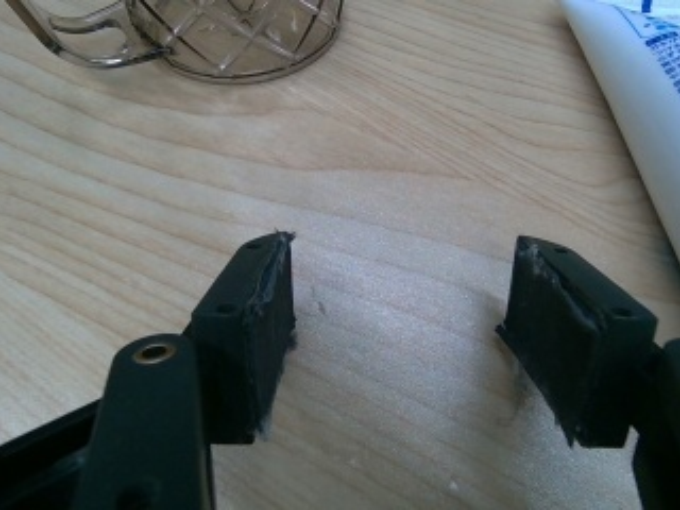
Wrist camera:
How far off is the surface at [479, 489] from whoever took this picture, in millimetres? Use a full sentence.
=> In this image, the depth of the surface at [479, 489] is roughly 90 millimetres.
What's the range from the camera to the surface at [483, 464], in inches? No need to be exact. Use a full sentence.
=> Looking through the camera, the surface at [483, 464] is about 4 inches away.
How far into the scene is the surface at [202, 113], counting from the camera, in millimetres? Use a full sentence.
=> The camera sees the surface at [202, 113] at a depth of 144 millimetres.
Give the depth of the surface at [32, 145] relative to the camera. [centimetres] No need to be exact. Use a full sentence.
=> From the viewpoint of this photo, the surface at [32, 145] is 14 centimetres away.
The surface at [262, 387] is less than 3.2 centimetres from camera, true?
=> no
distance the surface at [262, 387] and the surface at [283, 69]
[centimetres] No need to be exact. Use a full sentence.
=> The estimated distance from the surface at [283, 69] to the surface at [262, 387] is 11 centimetres.
